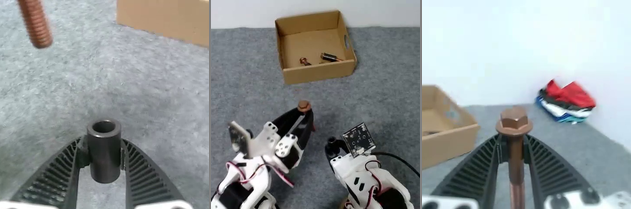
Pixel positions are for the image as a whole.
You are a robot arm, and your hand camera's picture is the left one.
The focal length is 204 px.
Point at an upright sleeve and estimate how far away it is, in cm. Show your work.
Location: (104, 157)
Edge pixels: (97, 121), (102, 183)
Apparent span = sqrt((102 - 97)^2 + (183 - 121)^2) = 62 px
True span: about 4.0 cm
Distance = focal length * true span / apparent span = 204 * 4.0 / 62 = 13.2 cm
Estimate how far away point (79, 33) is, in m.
0.31
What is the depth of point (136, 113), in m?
0.25
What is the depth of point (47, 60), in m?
0.29
